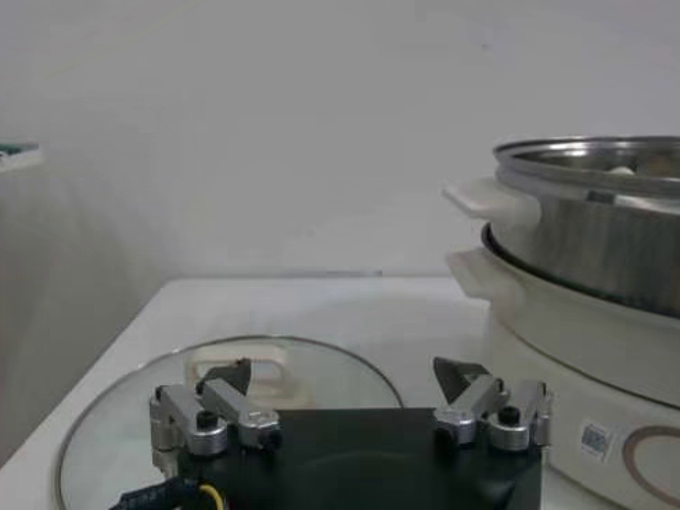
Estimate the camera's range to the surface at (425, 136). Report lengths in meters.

0.646 meters.

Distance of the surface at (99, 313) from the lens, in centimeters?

Roughly 73.2 centimeters.

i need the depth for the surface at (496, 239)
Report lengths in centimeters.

36.8 centimeters from the camera.

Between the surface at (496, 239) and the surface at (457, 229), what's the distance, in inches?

The distance is about 12.9 inches.

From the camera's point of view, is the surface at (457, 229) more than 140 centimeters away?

No.

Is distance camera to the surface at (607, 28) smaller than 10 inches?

No.

